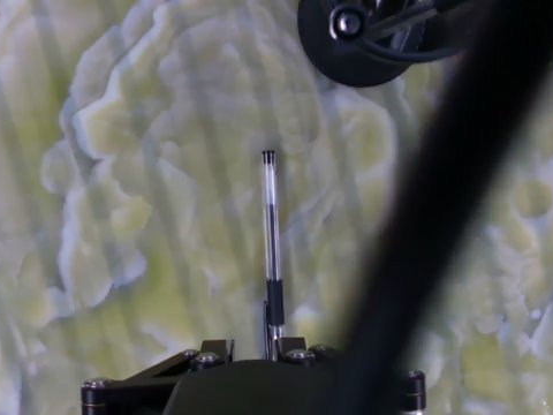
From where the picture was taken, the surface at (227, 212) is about 0.336 meters away.
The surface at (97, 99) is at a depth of 0.322 meters.
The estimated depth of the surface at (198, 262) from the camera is 0.337 meters.
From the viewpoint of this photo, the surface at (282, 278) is 0.343 meters away.
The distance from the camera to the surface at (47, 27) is 0.316 meters.
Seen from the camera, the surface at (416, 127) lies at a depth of 0.338 meters.
